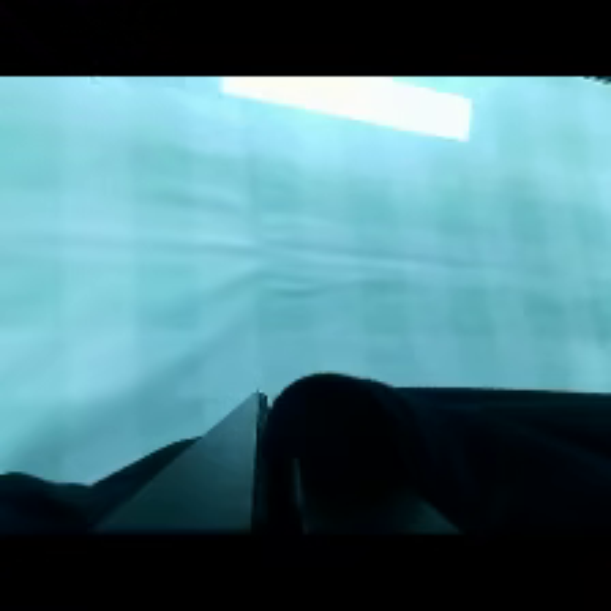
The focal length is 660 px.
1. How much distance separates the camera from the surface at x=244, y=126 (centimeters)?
42.6 centimeters.
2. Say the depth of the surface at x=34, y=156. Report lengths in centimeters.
36.4 centimeters.
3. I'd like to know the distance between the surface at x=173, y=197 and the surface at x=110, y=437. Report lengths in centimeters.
14.6 centimeters.
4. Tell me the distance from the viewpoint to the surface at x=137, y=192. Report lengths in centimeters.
38.4 centimeters.
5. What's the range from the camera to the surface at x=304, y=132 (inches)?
17.5 inches.
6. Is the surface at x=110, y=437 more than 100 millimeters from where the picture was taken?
Yes.
